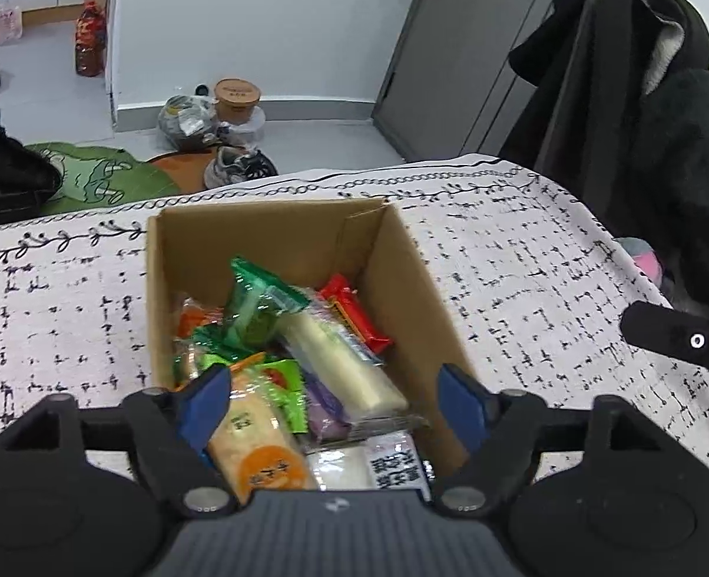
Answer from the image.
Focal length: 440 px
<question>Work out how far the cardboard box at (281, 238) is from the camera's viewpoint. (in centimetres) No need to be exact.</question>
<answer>28</answer>
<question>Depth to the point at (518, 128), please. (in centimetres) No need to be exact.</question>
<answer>69</answer>
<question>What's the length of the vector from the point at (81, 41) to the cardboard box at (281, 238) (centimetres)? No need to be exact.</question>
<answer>149</answer>
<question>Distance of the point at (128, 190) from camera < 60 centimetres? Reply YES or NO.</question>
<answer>NO.</answer>
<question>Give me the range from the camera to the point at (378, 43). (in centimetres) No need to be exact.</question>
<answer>133</answer>
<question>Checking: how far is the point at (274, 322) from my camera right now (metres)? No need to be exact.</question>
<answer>0.25</answer>
